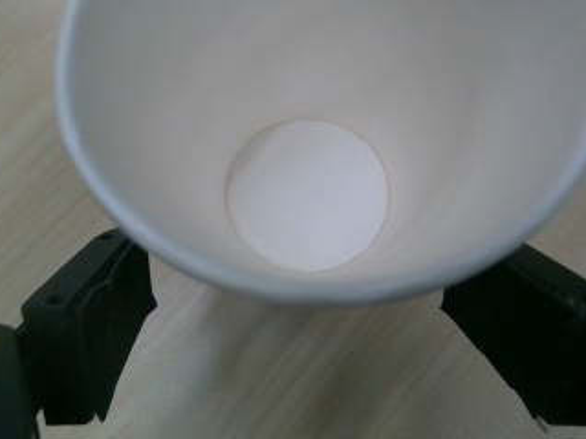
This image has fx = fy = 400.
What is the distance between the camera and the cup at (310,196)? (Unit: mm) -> about 139 millimeters
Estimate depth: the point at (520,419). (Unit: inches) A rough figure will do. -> about 5 inches
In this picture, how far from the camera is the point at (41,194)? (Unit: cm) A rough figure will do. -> about 15 centimeters
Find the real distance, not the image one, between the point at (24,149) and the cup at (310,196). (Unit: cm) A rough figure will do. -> about 12 centimeters
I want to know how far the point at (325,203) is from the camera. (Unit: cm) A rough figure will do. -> about 14 centimeters
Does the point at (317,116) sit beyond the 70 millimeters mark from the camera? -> yes
